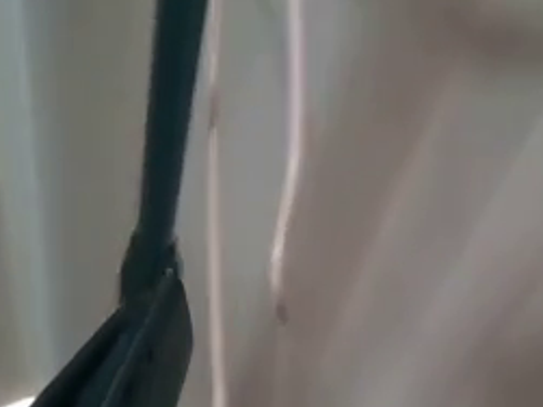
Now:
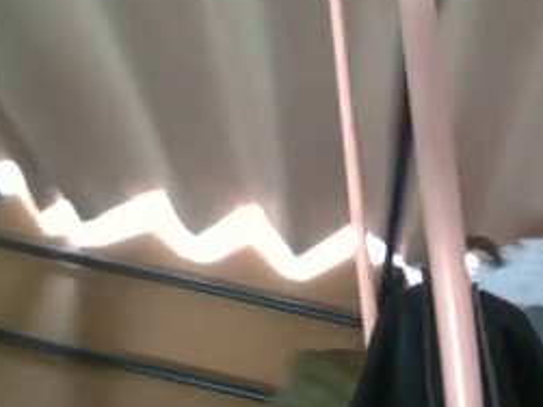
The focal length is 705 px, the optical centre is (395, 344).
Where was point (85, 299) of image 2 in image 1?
out of view
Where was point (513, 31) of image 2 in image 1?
[317, 323]
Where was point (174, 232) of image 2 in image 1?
out of view
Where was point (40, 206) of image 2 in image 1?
out of view
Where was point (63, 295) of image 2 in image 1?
out of view
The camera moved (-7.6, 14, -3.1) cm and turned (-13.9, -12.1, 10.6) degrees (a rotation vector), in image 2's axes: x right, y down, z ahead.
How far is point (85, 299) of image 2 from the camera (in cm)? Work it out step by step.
In image 1: out of view, so can't triangulate
Depth ≈ 110.6 cm
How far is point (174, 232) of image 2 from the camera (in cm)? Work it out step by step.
In image 1: out of view, so can't triangulate
Depth ≈ 115.6 cm
